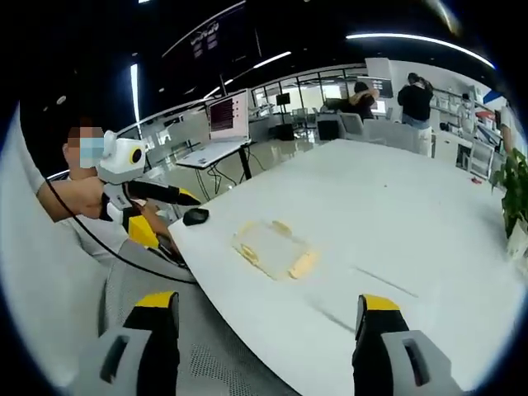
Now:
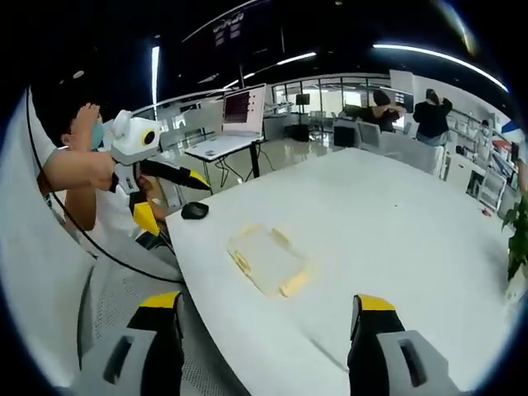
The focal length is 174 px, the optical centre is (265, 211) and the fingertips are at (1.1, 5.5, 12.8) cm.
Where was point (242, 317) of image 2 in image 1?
[256, 302]
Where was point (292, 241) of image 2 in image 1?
[292, 229]
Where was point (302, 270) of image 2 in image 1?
[306, 254]
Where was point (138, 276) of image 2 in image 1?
[156, 278]
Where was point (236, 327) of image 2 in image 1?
[252, 312]
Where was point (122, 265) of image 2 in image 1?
[140, 269]
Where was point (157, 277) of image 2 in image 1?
[173, 278]
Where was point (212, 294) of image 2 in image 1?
[225, 288]
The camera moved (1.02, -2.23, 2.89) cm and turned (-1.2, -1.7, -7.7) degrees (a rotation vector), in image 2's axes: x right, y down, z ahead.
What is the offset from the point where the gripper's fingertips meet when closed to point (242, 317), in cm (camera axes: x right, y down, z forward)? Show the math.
In image 1: (256, 302)
Lens distortion: too large to triangulate
Estimated depth ≈ 24.4 cm
Right of the camera ≈ -3.7 cm
Down from the camera ≈ 17.3 cm
Offset = (right, down, depth) - fingertips = (-3.7, 17.3, 24.4) - (1.1, 5.5, 12.8) = (-4.8, 11.8, 11.6) cm
Between the fingers? no
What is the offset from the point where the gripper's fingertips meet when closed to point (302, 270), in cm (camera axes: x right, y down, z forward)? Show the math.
In image 1: (306, 254)
Lens distortion: too large to triangulate
Estimated depth ≈ 31.1 cm
Right of the camera ≈ 7.1 cm
Down from the camera ≈ 11.3 cm
Offset = (right, down, depth) - fingertips = (7.1, 11.3, 31.1) - (1.1, 5.5, 12.8) = (6.0, 5.8, 18.3) cm
Between the fingers? no
